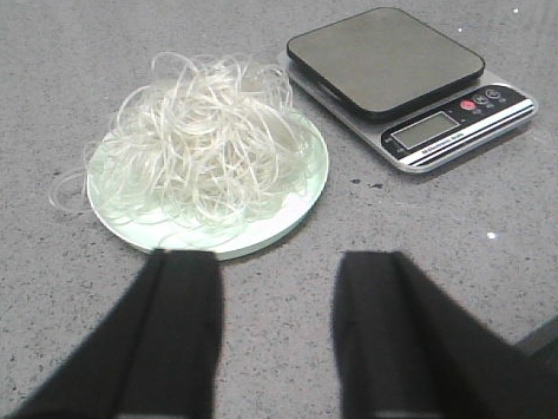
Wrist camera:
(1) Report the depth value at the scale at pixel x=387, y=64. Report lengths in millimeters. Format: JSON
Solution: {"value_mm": 498}
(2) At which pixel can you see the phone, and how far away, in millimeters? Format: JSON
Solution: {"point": null, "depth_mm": null}
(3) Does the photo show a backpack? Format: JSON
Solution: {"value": false}
